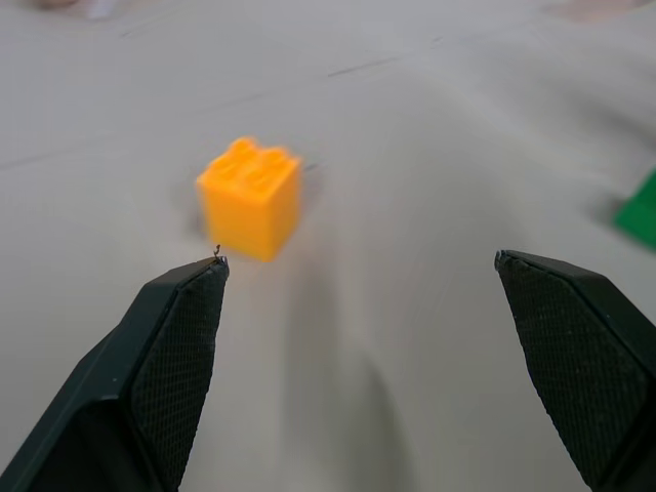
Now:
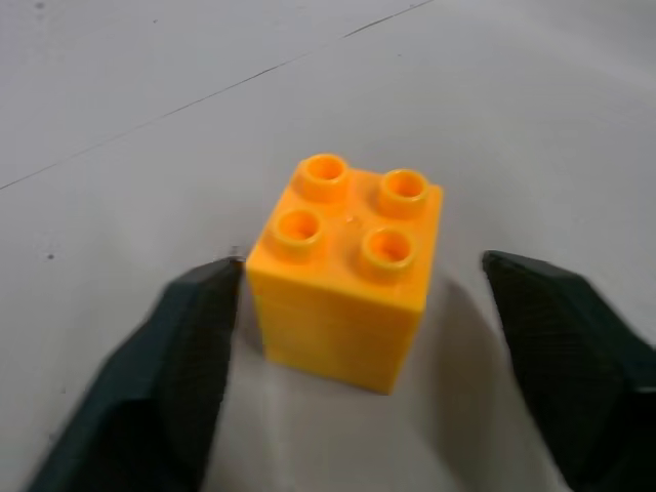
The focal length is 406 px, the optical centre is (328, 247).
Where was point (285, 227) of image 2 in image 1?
[240, 175]
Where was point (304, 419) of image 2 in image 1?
[239, 283]
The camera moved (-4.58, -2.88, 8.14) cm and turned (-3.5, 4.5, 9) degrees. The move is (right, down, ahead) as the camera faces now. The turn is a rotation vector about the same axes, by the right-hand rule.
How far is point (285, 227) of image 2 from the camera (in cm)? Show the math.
In image 1: (240, 175)
Lens distortion: small
With the camera's turn undone = (240, 175) rotated by (3.5, -4.5, -9) degrees = (192, 165)
Parallax in x = 192 - 285 = -93 px
Pixels from centre = 192 - 328 = -136 px
Depth = (focal length * move right - pixels from centre * move ahead) / parallax = (406 * (-4.58) - (-136) * 8.14) / (-93) = (-1859.48 - (-1107.04)) / (-93) = -752.44 / (-93) = 8.1 cm
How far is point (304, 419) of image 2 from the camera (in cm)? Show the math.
In image 1: (239, 283)
Lens distortion: small
With the camera's turn undone = (239, 283) rotated by (3.5, -4.5, -9) degrees = (210, 275)
Parallax in y = 275 - 419 = -144 px
Pixels from centre = 275 - 247 = 28 px
Depth = (focal length * move down - pixels from centre * move ahead) / parallax = (406 * (-2.88) - 28 * 8.14) / (-144) = (-1169.28 - 227.92) / (-144) = -1397.2 / (-144) = 9.7 cm
